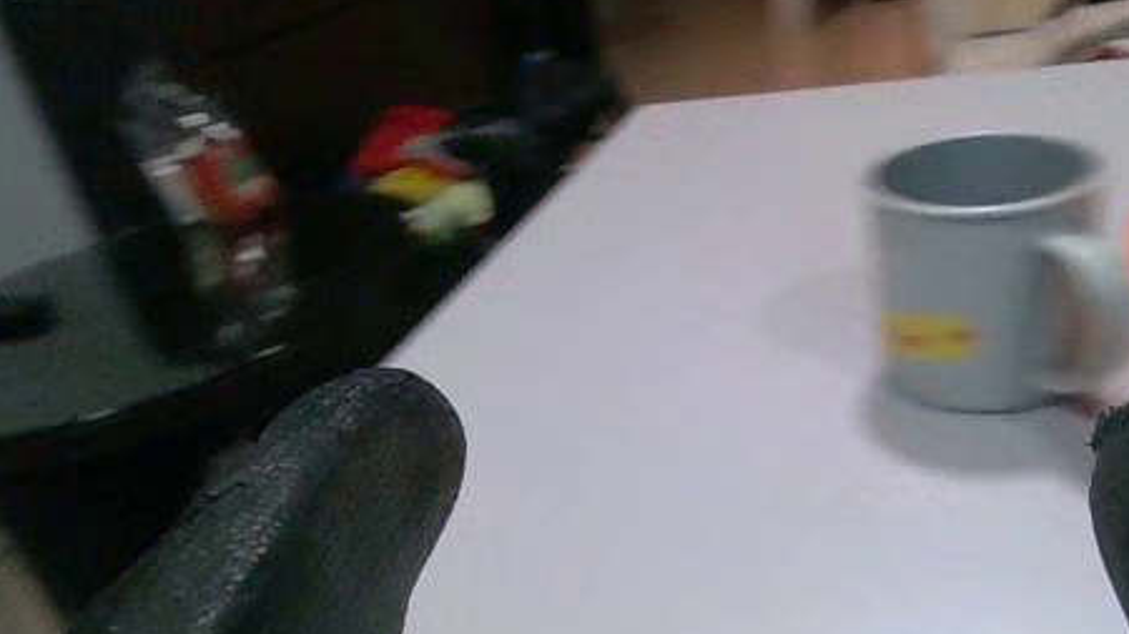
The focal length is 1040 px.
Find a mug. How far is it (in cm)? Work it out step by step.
Pixel: (1007, 306)
Edges: (880, 283), (1120, 260)
Span in the image = sqrt((1120 - 880)^2 + (283 - 260)^2) = 241 px
True span: about 7.8 cm
Depth = focal length * true span / span in the image = 1040 * 7.8 / 241 = 33.7 cm
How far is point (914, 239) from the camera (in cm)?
33.4
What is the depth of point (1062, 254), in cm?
31.2
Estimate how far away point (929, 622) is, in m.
0.275
